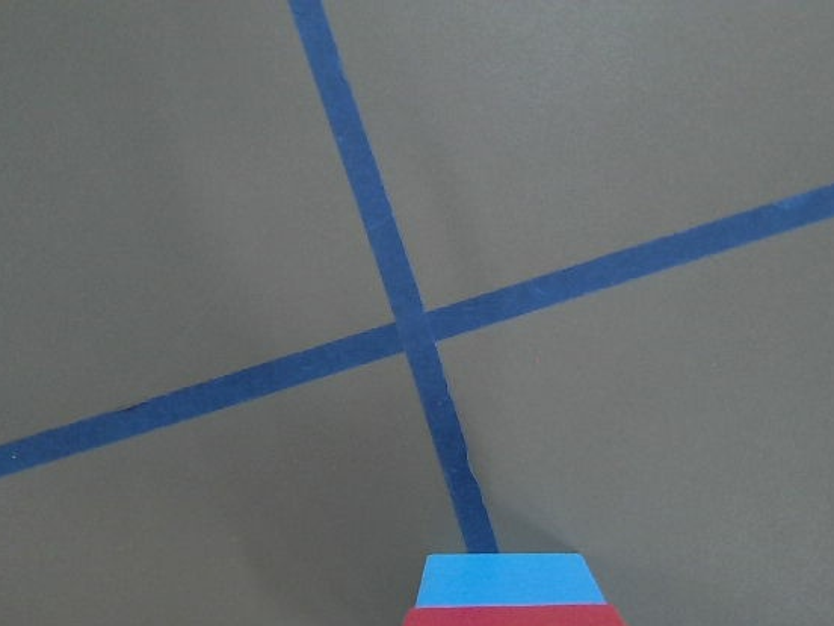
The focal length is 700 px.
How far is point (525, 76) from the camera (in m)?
0.222
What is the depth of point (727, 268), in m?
0.223
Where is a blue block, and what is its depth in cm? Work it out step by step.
Position in the image: (457, 581)
Edge pixels: (421, 581), (592, 578)
Apparent size = sqrt((592 - 421)^2 + (581 - 578)^2) = 171 px
Actual size: about 4.7 cm
Distance from the camera = focal length * actual size / apparent size = 700 * 4.7 / 171 = 19.2 cm
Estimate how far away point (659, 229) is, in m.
0.223
